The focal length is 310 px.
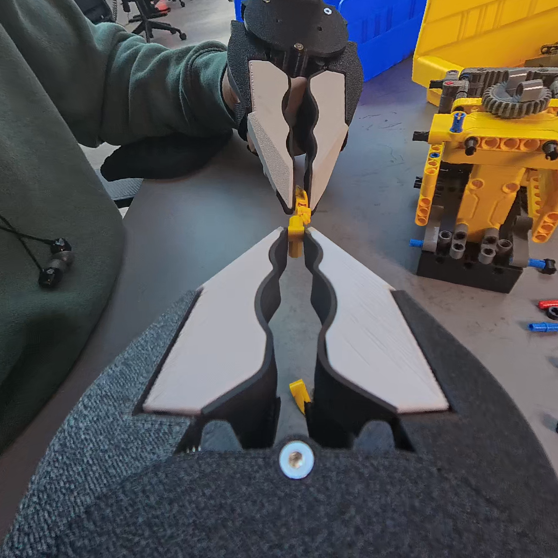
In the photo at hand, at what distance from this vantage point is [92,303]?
9.42 inches

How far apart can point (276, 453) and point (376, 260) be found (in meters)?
0.191

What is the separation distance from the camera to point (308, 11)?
0.202 m

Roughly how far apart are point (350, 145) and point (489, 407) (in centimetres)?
31.4

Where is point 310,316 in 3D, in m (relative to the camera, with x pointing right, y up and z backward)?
(0.023, -0.024, -0.210)

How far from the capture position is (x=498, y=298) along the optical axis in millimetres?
187

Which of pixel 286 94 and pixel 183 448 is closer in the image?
pixel 183 448

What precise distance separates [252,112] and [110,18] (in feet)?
12.759

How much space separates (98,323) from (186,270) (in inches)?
2.90

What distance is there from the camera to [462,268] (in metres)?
0.186

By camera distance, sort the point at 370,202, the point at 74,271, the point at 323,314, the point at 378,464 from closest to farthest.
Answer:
the point at 378,464 → the point at 323,314 → the point at 74,271 → the point at 370,202

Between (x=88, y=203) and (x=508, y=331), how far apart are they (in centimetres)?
32.8

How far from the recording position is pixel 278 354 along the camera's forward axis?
0.199 meters

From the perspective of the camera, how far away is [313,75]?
0.195 meters

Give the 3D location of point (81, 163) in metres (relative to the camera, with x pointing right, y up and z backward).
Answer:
(-0.171, 0.103, -0.278)

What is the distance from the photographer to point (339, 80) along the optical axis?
0.197 metres

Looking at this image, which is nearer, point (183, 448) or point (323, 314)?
point (183, 448)

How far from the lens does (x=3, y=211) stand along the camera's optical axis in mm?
212

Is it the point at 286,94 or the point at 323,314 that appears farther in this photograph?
the point at 286,94

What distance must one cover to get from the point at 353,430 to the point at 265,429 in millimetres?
111

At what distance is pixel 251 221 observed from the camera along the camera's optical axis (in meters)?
0.280

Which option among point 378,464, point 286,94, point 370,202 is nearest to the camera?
point 378,464

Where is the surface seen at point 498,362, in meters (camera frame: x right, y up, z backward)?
(0.124, -0.046, -0.167)
